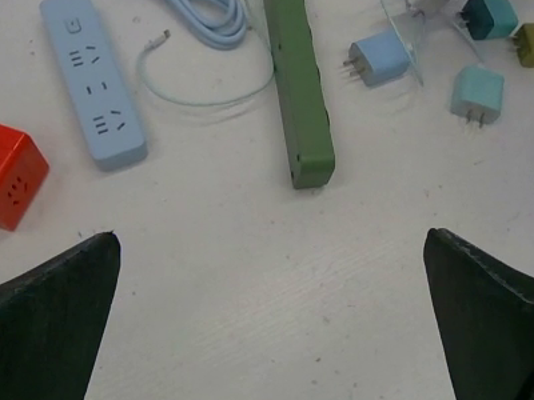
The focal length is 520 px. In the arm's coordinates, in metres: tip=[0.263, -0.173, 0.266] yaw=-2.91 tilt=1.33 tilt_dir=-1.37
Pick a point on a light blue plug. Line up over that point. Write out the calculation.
Light blue plug: pixel (478, 87)
Where the gripper would land: (246, 351)
Gap right in the picture ≈ 0.203 m
Gap up in the picture ≈ 0.230 m
Picture right, in the arm's axes = (cos(yaw), sin(yaw)) = (cos(-2.91), sin(-2.91)) = (-0.973, -0.230)
Picture up, in the arm's axes = (-sin(yaw), cos(yaw)) = (0.230, -0.973)
Move = gap right · picture right + gap up · picture up = 0.203 · (-0.973, -0.230) + 0.230 · (0.230, -0.973) = (-0.145, -0.270) m
Target = tip + move = (0.263, -0.173) + (-0.145, -0.270) = (0.118, -0.443) m
Distance to move = √((-0.145)² + (-0.270)²) = 0.306 m
Lined up before moving (within 0.02 m)? 0.306 ≥ 0.02, so no
